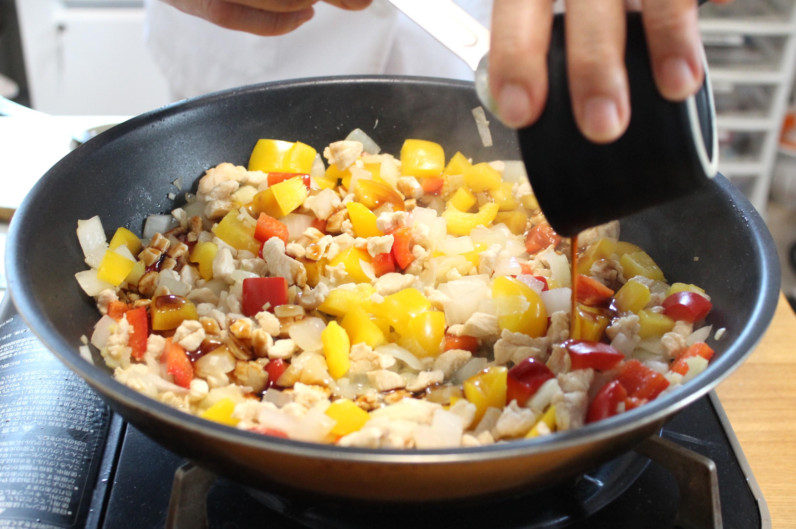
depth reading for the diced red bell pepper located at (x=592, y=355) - 13 in
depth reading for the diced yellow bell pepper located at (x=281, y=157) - 18 in
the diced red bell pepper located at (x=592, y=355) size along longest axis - 1 in
